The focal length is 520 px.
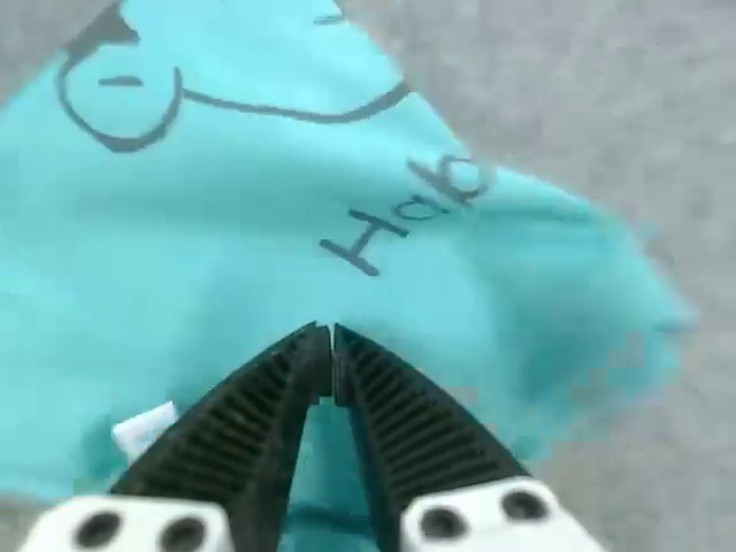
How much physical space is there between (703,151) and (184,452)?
0.176 metres

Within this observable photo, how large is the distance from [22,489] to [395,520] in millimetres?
121

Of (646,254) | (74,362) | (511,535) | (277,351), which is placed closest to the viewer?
(511,535)

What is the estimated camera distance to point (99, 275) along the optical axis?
13.8 centimetres

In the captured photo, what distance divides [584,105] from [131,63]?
13.0 centimetres

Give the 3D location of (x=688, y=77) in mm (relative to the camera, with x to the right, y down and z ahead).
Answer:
(102, -60, 163)

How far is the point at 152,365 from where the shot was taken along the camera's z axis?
14.2 centimetres

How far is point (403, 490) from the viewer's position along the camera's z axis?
83mm

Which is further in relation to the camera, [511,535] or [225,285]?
[225,285]

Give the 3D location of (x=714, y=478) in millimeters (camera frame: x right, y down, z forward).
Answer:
(135, 80, 199)

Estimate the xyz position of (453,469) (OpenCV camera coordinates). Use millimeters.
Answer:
(15, 33, 86)

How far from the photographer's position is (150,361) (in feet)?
0.464

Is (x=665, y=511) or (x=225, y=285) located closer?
(x=225, y=285)

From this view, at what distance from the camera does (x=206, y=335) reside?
0.464 feet

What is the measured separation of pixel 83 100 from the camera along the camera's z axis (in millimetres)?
134

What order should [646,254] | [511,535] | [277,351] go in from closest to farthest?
[511,535], [277,351], [646,254]

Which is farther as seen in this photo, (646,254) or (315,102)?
(646,254)

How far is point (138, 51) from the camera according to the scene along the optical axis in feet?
0.446

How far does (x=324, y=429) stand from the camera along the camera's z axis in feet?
0.476

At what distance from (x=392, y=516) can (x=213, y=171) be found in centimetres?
9.5

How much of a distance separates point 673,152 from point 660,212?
0.063 ft

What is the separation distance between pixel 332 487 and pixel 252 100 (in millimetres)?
108

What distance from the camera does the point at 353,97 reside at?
144 mm
